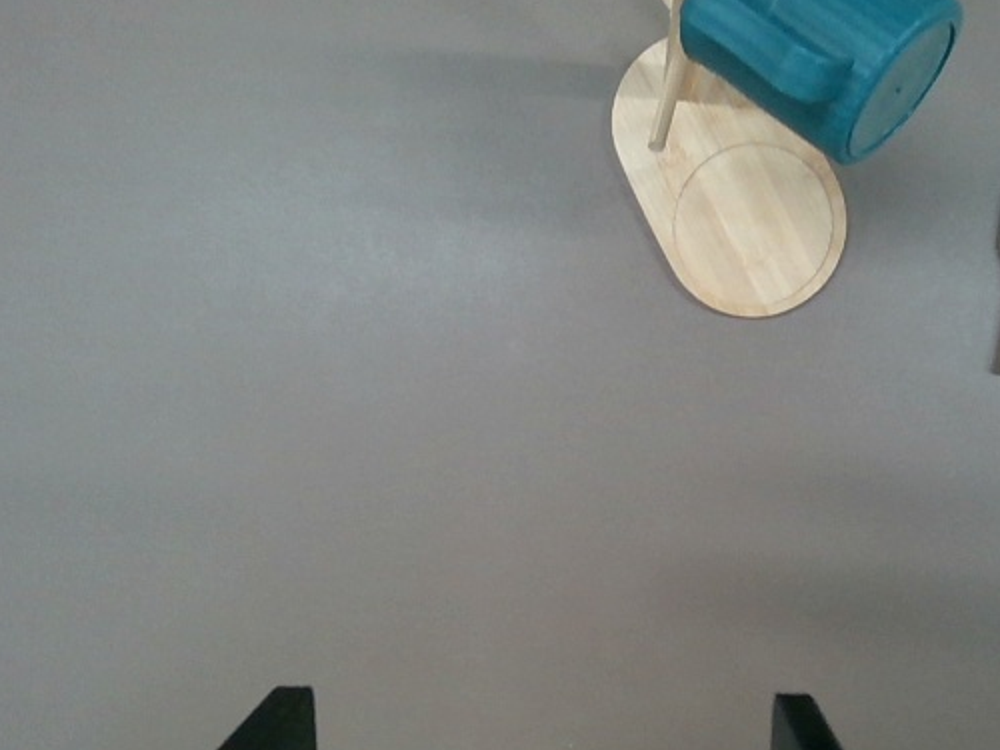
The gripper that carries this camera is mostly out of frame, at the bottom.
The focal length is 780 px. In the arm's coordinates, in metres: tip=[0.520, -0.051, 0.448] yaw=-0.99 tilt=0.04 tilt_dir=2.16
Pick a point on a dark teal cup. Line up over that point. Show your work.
Dark teal cup: pixel (835, 41)
Going straight down, the gripper lands at: (606, 472)
Error right in the picture ~ 0.103 m
Error up in the picture ~ 0.208 m
Picture right, in the arm's axes = (cos(yaw), sin(yaw)) = (cos(-0.99), sin(-0.99)) = (0.549, -0.836)
Picture up, in the arm's axes = (-sin(yaw), cos(yaw)) = (0.836, 0.549)
Move = error right * picture right + error up * picture up = 0.103 * (0.549, -0.836) + 0.208 * (0.836, 0.549) = (0.230, 0.028) m
Goal = tip + move = (0.520, -0.051) + (0.230, 0.028) = (0.750, -0.023) m
Distance to move = sqrt(0.230**2 + 0.028**2) = 0.232 m
Lined up to begin with (within 0.02 m)? 0.232 >= 0.02, so no
